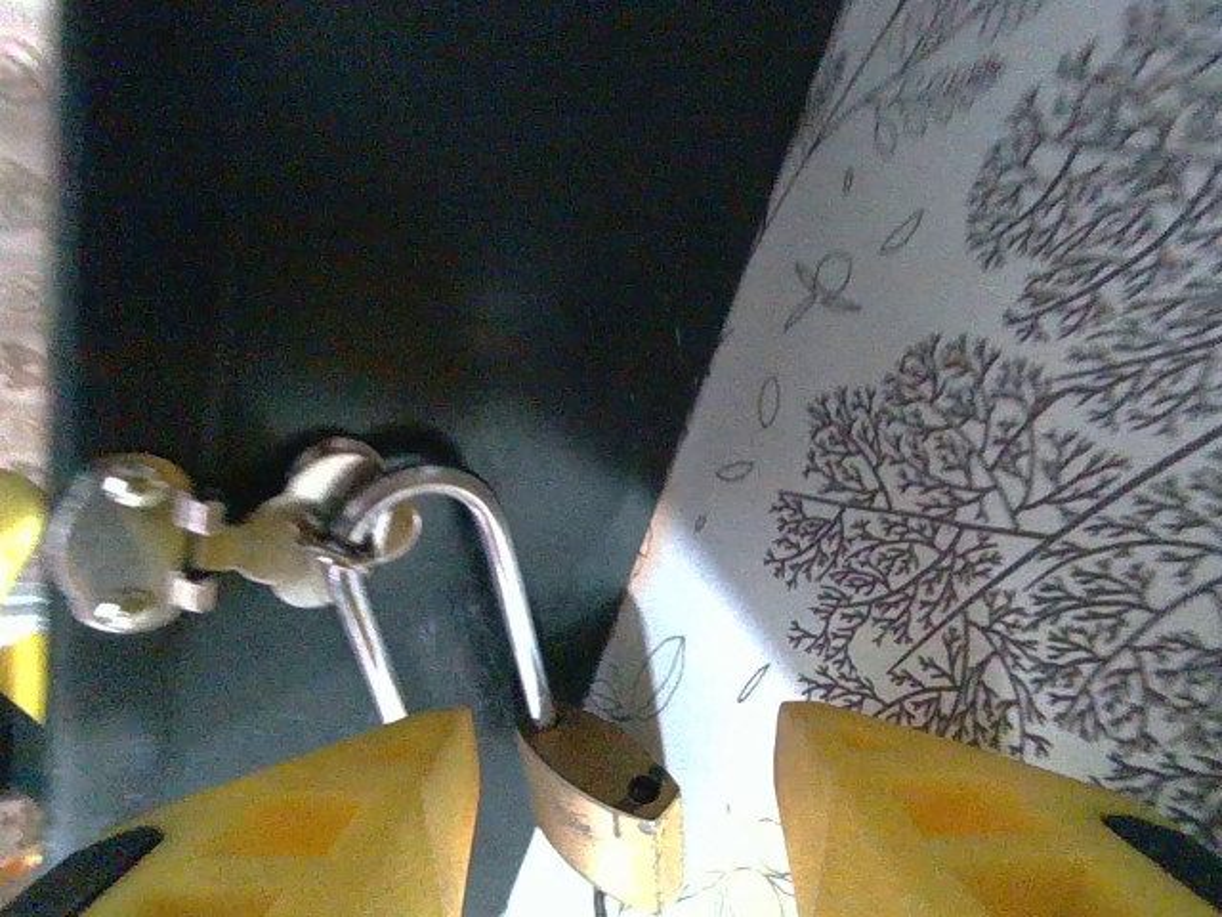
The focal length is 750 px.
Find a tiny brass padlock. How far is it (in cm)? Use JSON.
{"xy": [608, 807], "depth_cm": 11.1}
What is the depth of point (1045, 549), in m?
0.08
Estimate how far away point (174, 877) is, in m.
0.06
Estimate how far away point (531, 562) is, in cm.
11.8
